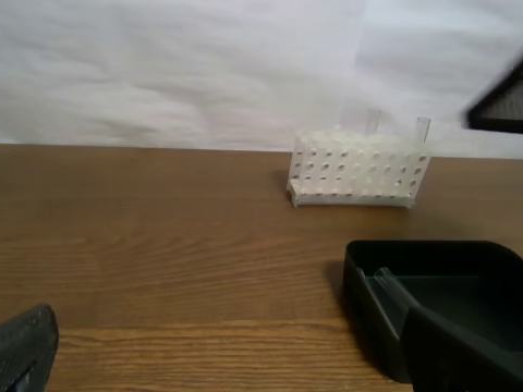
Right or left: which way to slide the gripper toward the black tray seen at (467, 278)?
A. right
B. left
A
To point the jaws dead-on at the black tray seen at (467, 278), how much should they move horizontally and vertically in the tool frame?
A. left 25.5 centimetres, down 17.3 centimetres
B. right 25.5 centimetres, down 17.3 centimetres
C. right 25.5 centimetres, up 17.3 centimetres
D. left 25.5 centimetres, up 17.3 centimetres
B
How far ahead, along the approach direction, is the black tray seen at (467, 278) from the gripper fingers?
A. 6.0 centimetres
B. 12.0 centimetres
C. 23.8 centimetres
C
